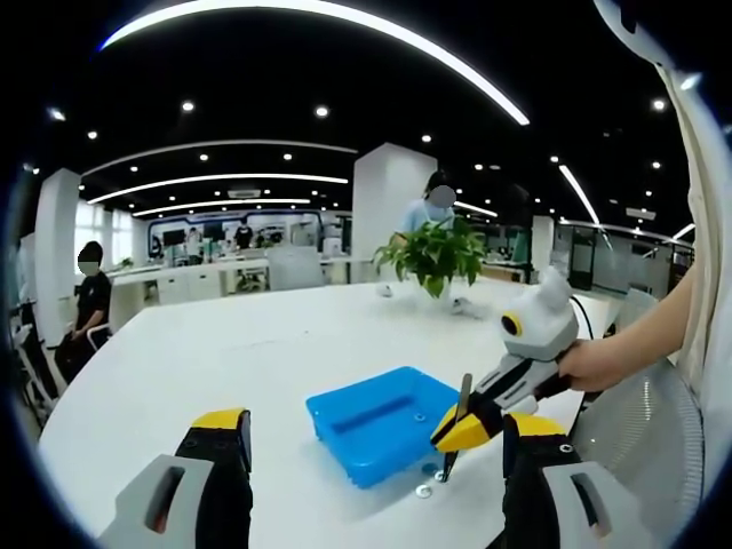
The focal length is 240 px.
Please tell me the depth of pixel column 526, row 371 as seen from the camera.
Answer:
20.4 cm
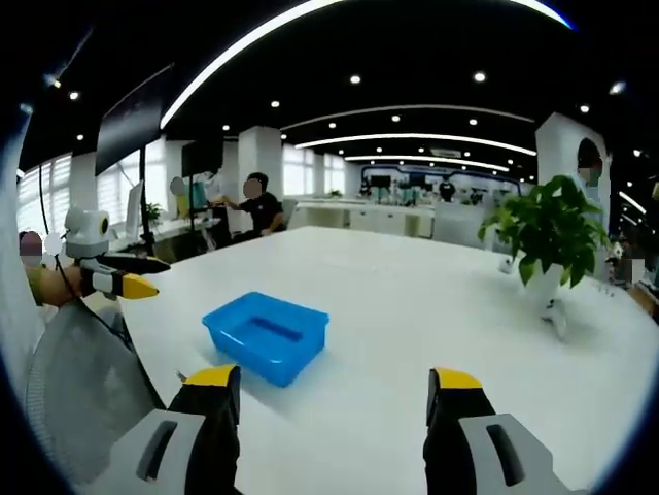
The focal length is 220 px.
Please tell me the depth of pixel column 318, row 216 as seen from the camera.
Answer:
384.2 cm
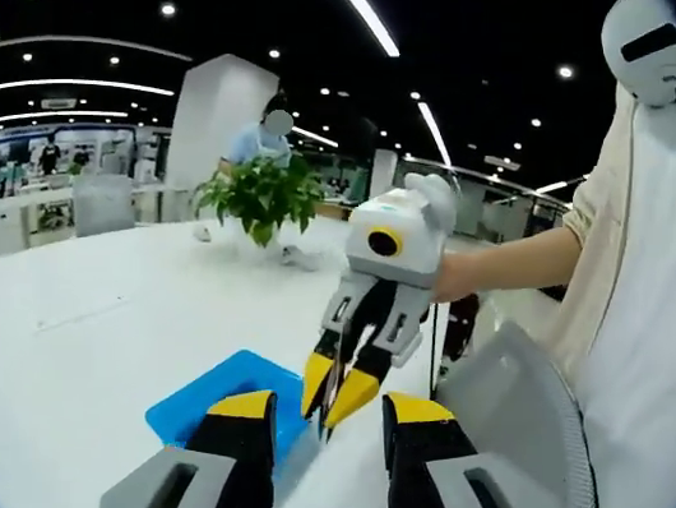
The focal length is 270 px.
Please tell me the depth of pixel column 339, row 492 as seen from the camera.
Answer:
19.3 cm
